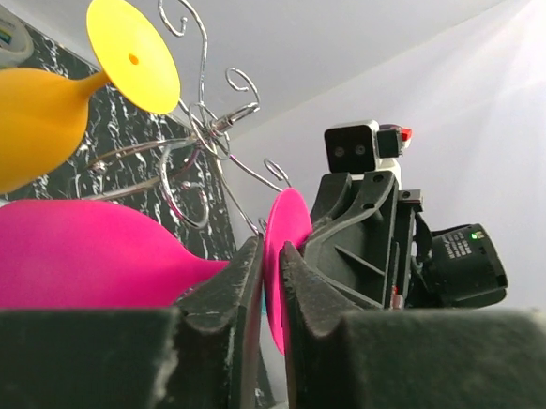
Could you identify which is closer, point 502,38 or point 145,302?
point 145,302

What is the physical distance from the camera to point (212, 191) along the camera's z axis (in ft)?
3.20

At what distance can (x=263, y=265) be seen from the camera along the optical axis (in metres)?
0.13

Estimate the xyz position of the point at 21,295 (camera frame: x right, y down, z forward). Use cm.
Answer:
(-10.6, 3.8, 15.4)

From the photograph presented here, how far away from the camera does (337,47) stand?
35.70 inches

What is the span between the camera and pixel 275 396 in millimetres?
858

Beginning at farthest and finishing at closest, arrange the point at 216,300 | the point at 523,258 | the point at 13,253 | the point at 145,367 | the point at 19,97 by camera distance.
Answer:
the point at 523,258 → the point at 19,97 → the point at 13,253 → the point at 216,300 → the point at 145,367

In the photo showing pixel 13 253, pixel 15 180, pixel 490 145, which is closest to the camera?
pixel 13 253

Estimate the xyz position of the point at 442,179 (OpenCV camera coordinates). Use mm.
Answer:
(378, -55, 814)

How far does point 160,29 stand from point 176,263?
27.90 inches

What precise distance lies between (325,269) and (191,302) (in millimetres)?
117

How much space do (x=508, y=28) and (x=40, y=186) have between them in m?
1.02

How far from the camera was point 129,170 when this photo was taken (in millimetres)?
711

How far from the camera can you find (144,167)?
0.75 m

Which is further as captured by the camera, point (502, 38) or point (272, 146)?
point (272, 146)

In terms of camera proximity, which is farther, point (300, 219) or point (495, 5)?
point (495, 5)

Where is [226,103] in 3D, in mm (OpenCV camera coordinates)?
(-126, -275, 1000)

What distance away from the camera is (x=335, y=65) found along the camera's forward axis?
0.96 m

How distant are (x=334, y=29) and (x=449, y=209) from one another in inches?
19.31

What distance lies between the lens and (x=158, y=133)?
853mm

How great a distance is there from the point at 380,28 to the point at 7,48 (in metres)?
0.77

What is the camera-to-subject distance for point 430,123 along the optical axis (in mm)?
864

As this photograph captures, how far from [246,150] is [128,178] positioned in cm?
47.3
